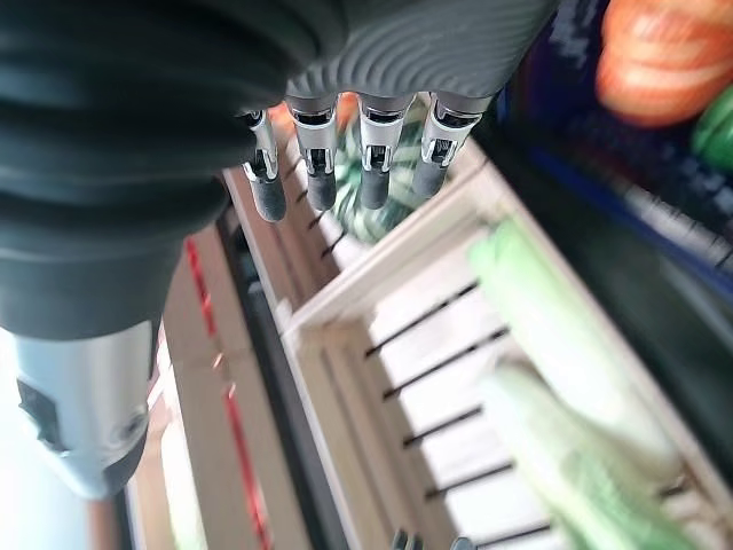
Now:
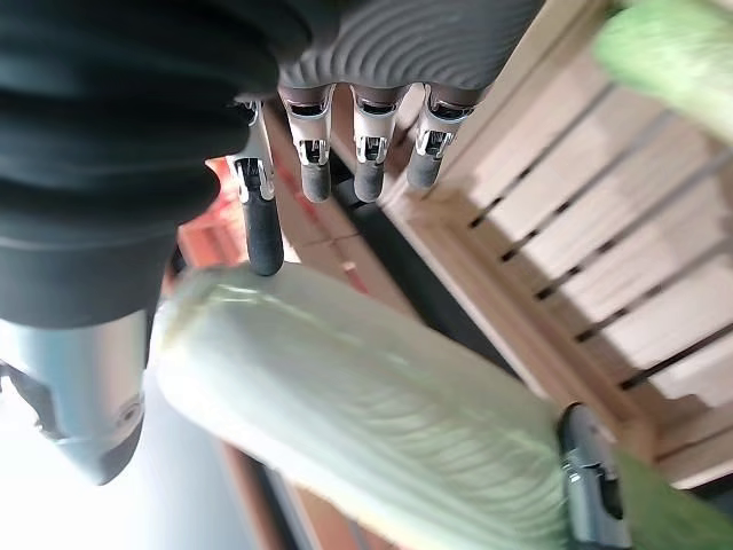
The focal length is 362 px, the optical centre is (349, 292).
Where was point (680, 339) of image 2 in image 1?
[501, 527]
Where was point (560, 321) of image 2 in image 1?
[415, 474]
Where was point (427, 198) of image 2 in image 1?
[322, 332]
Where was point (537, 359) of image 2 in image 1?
[380, 516]
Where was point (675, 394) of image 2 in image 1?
out of view
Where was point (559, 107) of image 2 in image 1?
[445, 282]
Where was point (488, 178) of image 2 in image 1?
[383, 321]
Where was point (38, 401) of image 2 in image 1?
on the gripper
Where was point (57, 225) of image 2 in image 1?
on the gripper
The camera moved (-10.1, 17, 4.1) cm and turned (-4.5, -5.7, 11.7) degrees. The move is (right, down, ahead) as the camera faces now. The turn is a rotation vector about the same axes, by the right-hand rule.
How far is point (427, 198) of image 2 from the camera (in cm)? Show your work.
Same point in image 1: (322, 332)
Lens distortion: small
Without the rotation = (322, 332) rotated by (4.5, 5.7, -11.7) degrees = (364, 304)
Disparity in y = 304 − 198 = 106 px
Pixels from centre = 304 − 292 = 12 px
Depth = (focal length × move down − pixels from centre × move ahead) / disparity = (362 × 17 − 12 × 4.1) / 106 = (6154 − 49.2) / 106 = 6104.8 / 106 = 57.6 cm
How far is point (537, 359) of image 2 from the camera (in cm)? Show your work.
Same point in image 1: (380, 516)
Lens distortion: small
Without the rotation = (380, 516) rotated by (4.5, 5.7, -11.7) degrees = (456, 468)
Disparity in y = 468 − 359 = 109 px
Pixels from centre = 468 − 292 = 176 px
Depth = (focal length × move down − pixels from centre × move ahead) / disparity = (362 × 17 − 176 × 4.1) / 109 = (6154 − 721.6) / 109 = 5432.4 / 109 = 49.8 cm
